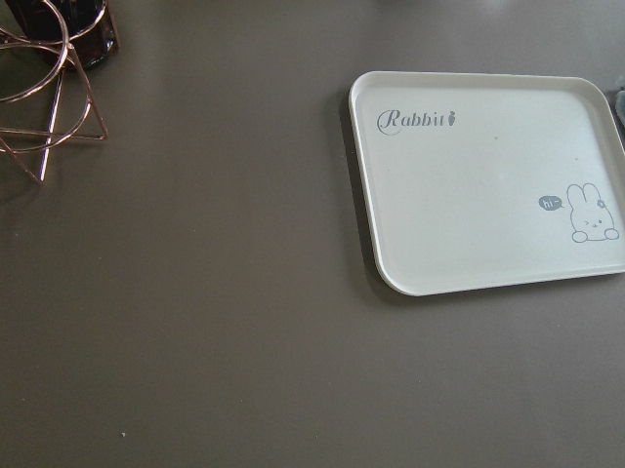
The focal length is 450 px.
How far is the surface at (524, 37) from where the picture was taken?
It's roughly 52.0 centimeters from the lens.
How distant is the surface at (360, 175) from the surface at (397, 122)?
7.5 centimeters
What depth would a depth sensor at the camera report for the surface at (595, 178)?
48.5 centimeters.
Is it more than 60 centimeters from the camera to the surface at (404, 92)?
No
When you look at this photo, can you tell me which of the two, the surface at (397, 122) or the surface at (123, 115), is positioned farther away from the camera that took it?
My answer is the surface at (397, 122).
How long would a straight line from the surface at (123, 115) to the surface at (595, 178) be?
Just about 47.5 centimeters.
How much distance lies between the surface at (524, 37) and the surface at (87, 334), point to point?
I get 54.1 centimeters.
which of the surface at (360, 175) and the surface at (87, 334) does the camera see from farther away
The surface at (360, 175), by depth.
